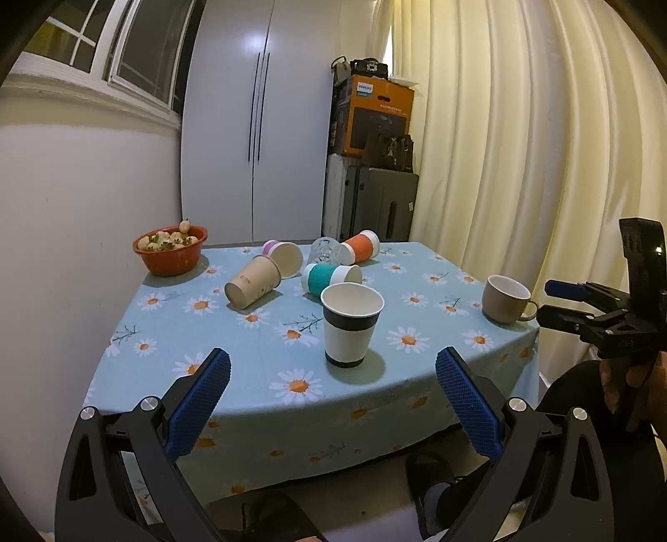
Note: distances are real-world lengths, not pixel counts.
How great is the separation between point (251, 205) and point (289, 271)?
4.323 ft

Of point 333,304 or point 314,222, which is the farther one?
point 314,222

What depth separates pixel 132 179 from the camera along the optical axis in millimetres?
760

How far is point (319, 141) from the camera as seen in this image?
1.597m

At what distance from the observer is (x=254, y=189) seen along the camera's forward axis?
5.278ft

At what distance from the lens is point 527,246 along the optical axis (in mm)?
807

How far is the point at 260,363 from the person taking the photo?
30.9 cm

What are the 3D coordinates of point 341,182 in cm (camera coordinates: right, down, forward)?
(4.5, -62.5, 159.1)

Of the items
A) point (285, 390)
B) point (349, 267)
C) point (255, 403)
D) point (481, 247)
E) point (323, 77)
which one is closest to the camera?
point (255, 403)

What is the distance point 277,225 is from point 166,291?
141.2cm

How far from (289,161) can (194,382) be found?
174.8 cm

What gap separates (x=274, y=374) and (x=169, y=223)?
147.5cm

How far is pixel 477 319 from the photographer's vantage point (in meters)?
0.442

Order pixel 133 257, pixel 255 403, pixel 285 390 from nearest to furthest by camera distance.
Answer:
pixel 255 403 < pixel 285 390 < pixel 133 257

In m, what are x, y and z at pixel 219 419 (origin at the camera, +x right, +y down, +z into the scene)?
(-0.125, 0.152, 0.230)

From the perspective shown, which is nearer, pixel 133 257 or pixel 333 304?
pixel 333 304

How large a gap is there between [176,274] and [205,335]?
0.230 metres

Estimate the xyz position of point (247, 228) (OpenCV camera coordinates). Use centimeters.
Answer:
(-60.8, -35.5, 171.5)

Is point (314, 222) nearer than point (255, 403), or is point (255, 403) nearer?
point (255, 403)

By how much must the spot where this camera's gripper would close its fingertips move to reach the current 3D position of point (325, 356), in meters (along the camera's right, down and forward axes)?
(-0.012, 0.069, 0.205)

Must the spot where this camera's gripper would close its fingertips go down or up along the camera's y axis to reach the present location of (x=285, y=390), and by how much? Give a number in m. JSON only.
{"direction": "down", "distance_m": 0.094}

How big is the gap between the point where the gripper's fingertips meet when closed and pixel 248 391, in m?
0.192

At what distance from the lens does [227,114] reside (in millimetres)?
1312

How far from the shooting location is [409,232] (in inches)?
60.08

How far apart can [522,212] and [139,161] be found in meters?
1.615

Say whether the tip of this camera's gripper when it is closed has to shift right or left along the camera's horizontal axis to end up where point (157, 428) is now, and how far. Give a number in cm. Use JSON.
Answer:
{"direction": "left", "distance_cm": 5.6}

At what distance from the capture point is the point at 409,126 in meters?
1.430
